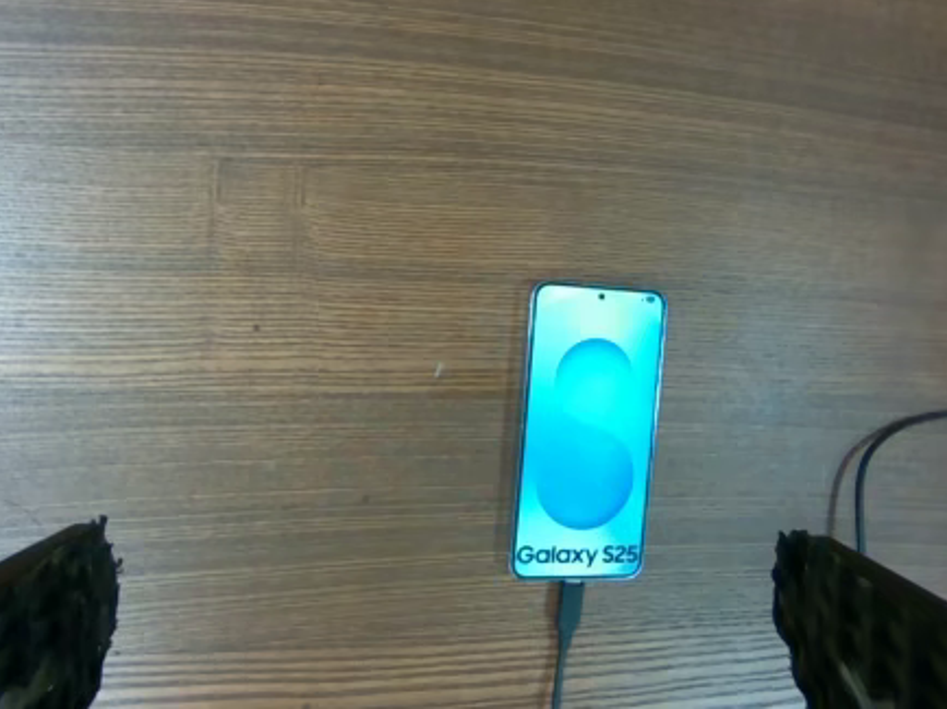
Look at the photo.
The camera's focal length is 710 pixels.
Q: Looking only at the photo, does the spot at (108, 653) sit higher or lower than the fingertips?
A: lower
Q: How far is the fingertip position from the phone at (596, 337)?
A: roughly 26.2cm
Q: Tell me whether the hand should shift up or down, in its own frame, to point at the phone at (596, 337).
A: down
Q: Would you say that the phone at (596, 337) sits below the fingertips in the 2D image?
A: no
